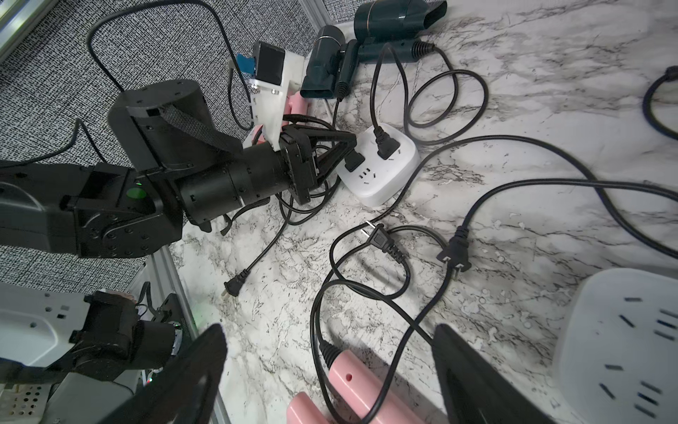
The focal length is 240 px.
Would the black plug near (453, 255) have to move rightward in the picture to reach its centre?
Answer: no
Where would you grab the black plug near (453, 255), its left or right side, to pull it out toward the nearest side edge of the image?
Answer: right
